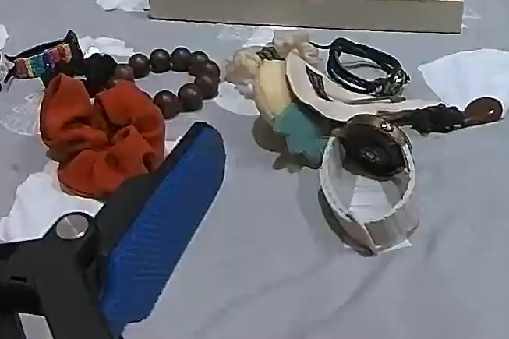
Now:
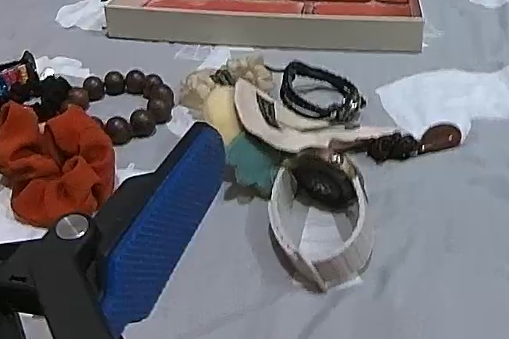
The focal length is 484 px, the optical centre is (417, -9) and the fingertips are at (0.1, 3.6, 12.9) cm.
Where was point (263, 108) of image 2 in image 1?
[314, 81]
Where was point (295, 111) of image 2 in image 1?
[342, 85]
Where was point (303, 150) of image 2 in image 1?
[354, 118]
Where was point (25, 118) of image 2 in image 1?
[76, 91]
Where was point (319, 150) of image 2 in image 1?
[370, 118]
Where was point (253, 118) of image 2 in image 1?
[305, 89]
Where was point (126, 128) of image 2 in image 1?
[174, 102]
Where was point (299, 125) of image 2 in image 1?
[347, 97]
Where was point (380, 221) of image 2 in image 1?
[427, 188]
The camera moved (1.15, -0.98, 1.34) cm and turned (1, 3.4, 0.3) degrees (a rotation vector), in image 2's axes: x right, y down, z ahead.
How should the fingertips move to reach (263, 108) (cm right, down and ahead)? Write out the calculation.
Same point in image 1: (314, 81)
Lens distortion: too large to triangulate
Estimated depth ≈ 28.7 cm
Right of the camera ≈ -9.7 cm
Down from the camera ≈ 7.4 cm
Offset = (right, down, depth) - fingertips = (-9.7, 7.4, 28.7) - (0.1, 3.6, 12.9) = (-9.8, 3.8, 15.8) cm
Between the fingers? no
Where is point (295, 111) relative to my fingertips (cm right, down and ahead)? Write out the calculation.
Same point in image 1: (342, 85)
Lens distortion: too large to triangulate
Estimated depth ≈ 31.9 cm
Right of the camera ≈ -8.5 cm
Down from the camera ≈ 8.3 cm
Offset = (right, down, depth) - fingertips = (-8.5, 8.3, 31.9) - (0.1, 3.6, 12.9) = (-8.6, 4.7, 19.0) cm
Between the fingers? no
